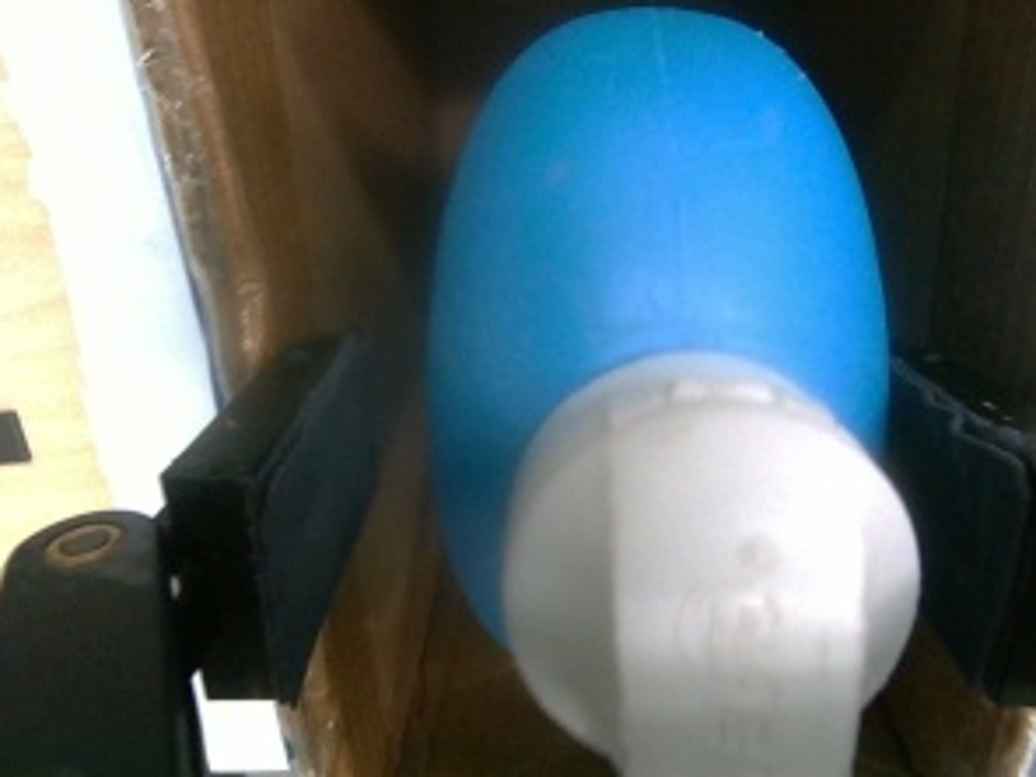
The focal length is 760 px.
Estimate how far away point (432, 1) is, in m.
0.22
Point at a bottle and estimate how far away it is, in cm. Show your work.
Pixel: (596, 187)
Opposite edges: (431, 431), (886, 370)
Size in pixels = √((886 − 431)² + (431 − 370)²) = 459 px
Actual size ≈ 4.7 cm
Depth = focal length × actual size / size in pixels = 760 × 4.7 / 459 = 7.8 cm
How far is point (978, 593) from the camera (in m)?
0.07
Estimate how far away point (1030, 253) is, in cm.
8.7
